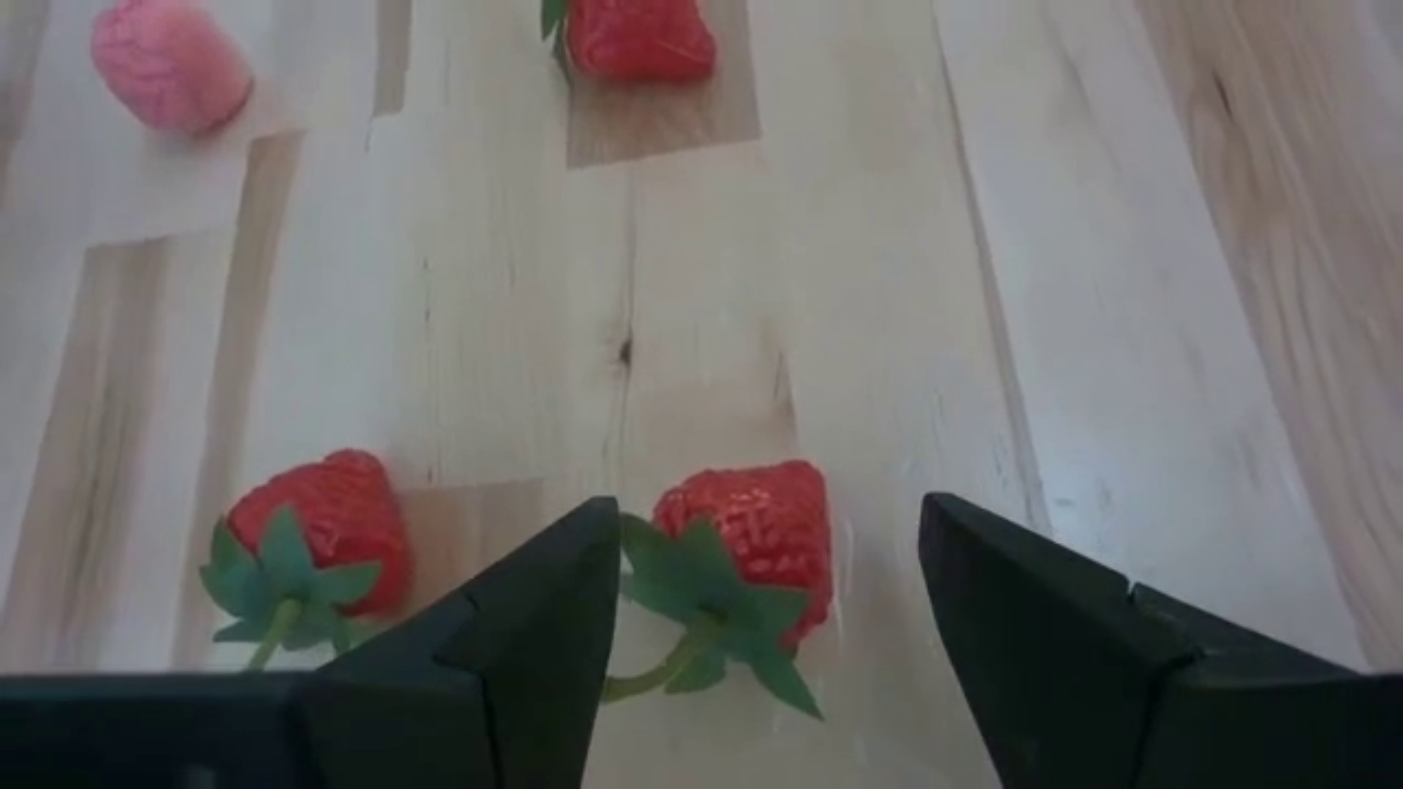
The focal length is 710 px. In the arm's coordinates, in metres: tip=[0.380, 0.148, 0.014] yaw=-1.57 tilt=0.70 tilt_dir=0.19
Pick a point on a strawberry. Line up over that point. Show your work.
Strawberry: at (746, 527)
Where the gripper would land: (773, 519)
Offset right in the image ≈ -0.004 m
Offset up in the image ≈ -0.001 m
Image right, in the arm's axes = (cos(yaw), sin(yaw)) = (cos(-1.57), sin(-1.57)) = (0.001, -1.000)
Image up, in the arm's axes = (-sin(yaw), cos(yaw)) = (1.000, 0.001)
Move = offset right × image right + offset up × image up = -0.004 × (0.001, -1.000) + (-0.001) × (1.000, 0.001) = (-0.001, 0.004) m
Goal = tip + move = (0.380, 0.148) + (-0.001, 0.004) = (0.379, 0.152) m
Distance to move = √((-0.001)² + 0.004²) = 0.004 m
Lined up before moving (within 0.02 m)? 0.004 < 0.02, so yes
